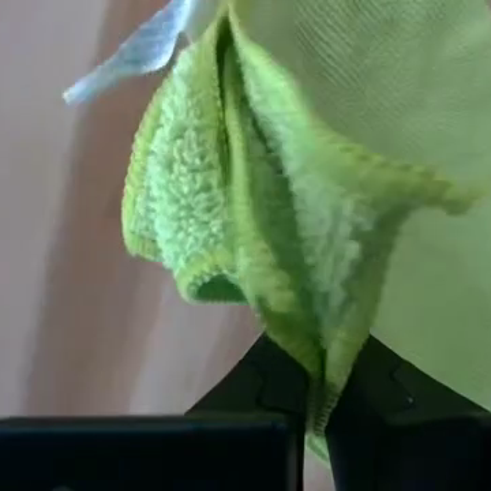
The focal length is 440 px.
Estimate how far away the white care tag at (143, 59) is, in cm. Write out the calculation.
True span ≈ 1.3 cm
Opposite edges: (126, 40), (153, 70)
Span in pixels = sqrt((153 - 126)^2 + (70 - 40)^2) = 40 px
Distance = focal length * true span / span in pixels = 440 * 1.3 / 40 = 14.3 cm
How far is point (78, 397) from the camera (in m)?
0.177
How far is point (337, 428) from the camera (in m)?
0.079
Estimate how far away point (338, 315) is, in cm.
8.3
